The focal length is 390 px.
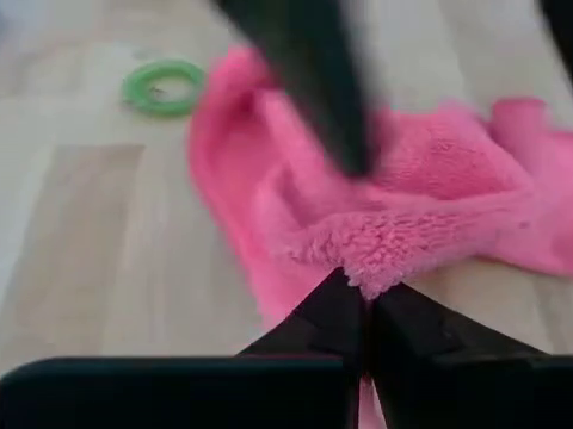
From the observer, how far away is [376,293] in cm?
8.3

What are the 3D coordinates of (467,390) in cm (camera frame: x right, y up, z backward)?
(2.1, -2.1, -4.4)

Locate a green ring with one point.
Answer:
[161, 87]

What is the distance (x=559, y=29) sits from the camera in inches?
3.39

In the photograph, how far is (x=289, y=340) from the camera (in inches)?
2.44

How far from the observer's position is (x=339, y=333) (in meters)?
0.064

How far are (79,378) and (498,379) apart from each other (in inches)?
1.56

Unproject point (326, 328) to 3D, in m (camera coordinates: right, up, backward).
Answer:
(0.007, -0.019, -0.065)

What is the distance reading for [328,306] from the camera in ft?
0.246

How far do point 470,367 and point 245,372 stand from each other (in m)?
0.029

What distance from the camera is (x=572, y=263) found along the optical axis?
182 millimetres

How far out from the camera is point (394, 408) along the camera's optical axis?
0.072 meters

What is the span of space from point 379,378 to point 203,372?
0.060 metres

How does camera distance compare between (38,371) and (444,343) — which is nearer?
(38,371)

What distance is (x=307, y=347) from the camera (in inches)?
2.32

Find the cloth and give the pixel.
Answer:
[374, 268]

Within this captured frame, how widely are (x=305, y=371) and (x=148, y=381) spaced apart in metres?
0.014

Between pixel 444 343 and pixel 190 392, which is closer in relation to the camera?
pixel 190 392
